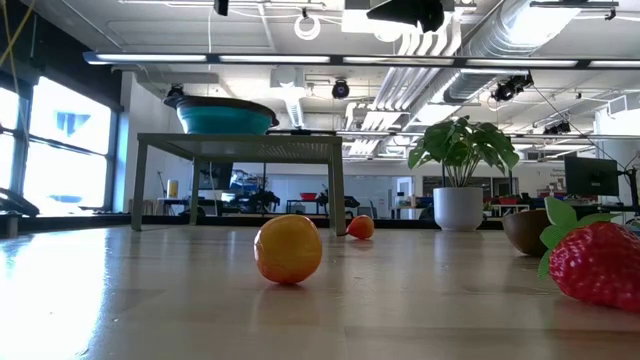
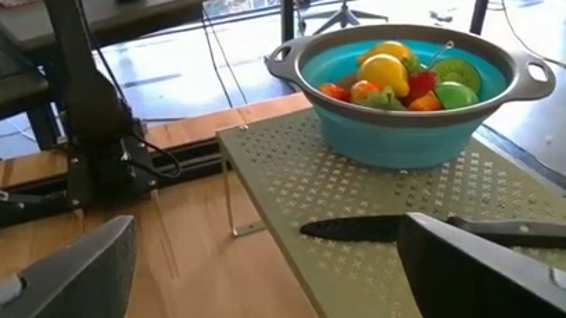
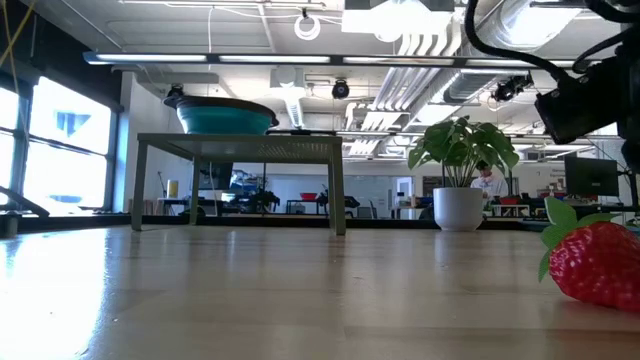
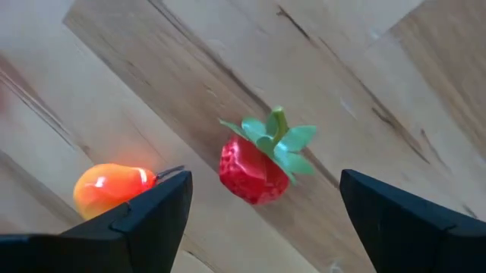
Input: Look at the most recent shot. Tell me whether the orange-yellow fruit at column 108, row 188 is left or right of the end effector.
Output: Left.
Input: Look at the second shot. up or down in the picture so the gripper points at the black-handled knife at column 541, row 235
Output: Down.
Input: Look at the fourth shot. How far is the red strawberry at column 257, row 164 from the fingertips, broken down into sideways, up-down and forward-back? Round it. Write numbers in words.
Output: Left by one centimetre, up by one centimetre and back by one centimetre.
